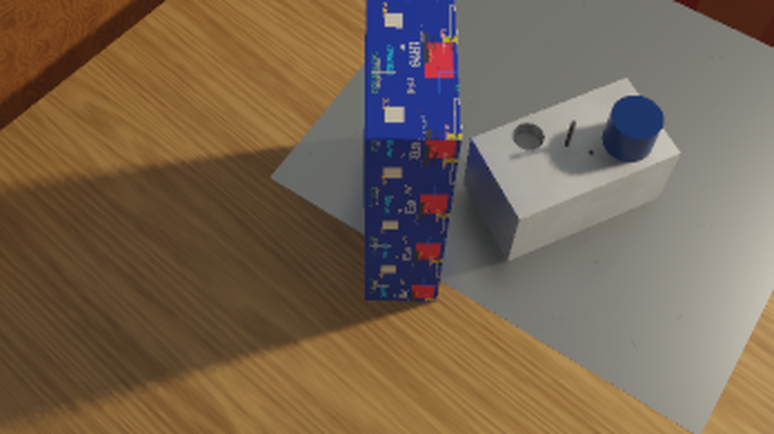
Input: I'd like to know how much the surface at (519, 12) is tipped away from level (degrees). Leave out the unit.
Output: 0
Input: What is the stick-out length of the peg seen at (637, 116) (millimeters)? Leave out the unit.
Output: 36
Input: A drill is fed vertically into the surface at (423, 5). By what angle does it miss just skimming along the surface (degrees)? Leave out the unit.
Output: 90
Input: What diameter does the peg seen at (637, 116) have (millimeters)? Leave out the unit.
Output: 43
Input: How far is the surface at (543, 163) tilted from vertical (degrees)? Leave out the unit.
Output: 90
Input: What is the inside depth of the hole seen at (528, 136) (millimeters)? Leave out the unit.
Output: 16
